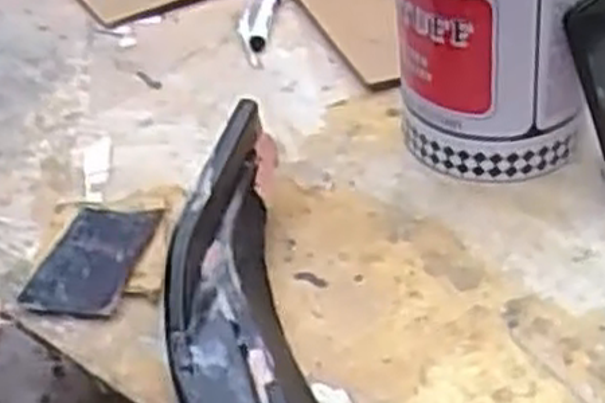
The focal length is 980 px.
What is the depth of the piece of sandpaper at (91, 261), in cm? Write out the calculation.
Edge pixels: (18, 305), (164, 209)
True size ≈ 13.3 cm
Apparent size = √((164 − 18)² + (305 − 209)²) = 175 px
Distance from the camera = focal length × true size / apparent size = 980 × 13.3 / 175 = 74.5 cm
